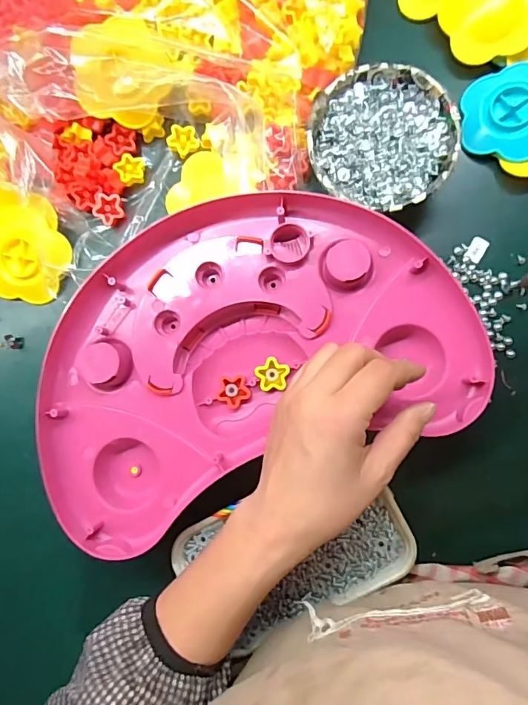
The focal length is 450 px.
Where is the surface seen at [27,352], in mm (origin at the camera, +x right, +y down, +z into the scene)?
(-215, 0, 407)

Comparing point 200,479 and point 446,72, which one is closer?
point 200,479

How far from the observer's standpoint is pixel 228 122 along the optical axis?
0.385m

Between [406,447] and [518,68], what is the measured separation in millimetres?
327

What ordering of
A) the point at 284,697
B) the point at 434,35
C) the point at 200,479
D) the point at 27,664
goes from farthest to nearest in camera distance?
the point at 27,664 > the point at 434,35 > the point at 200,479 > the point at 284,697

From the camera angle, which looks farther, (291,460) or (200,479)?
(200,479)

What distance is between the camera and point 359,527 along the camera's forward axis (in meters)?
0.352

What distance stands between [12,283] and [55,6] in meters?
0.237

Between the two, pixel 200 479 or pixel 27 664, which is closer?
pixel 200 479

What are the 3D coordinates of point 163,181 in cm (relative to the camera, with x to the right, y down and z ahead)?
(-8.9, -15.1, 39.5)

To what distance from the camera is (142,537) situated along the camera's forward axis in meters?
0.342

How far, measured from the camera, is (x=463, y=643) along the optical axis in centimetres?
21.0

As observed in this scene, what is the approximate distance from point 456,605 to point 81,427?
11.41 inches

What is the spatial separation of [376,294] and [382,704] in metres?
0.254

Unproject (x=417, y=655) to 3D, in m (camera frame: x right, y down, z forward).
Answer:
(0.071, 0.139, 0.206)

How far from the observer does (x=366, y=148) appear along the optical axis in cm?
35.8

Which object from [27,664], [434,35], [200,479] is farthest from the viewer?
[27,664]

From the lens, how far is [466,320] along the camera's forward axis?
12.95 inches

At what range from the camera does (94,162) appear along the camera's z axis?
381mm

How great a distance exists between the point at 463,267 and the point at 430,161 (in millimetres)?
90

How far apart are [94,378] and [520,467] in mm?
352

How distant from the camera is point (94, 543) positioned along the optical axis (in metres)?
0.339

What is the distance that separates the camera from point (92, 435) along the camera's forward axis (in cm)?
35.9
